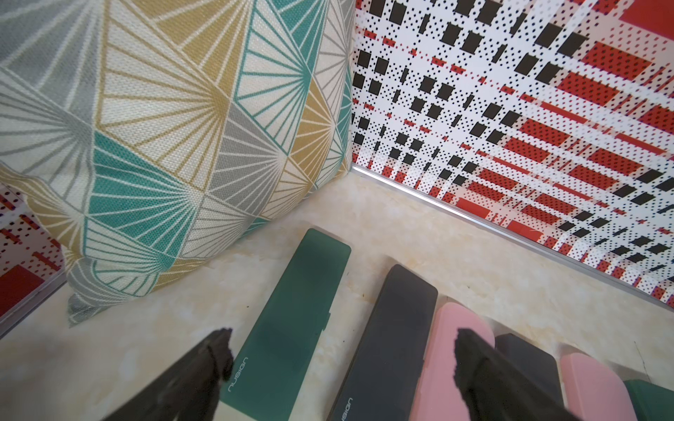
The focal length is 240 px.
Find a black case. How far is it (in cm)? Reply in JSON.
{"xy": [375, 395], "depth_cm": 23.5}
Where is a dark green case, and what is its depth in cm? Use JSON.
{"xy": [260, 391], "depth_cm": 22.0}
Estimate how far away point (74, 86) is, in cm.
13.2
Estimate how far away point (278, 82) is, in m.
0.195
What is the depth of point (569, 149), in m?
0.373
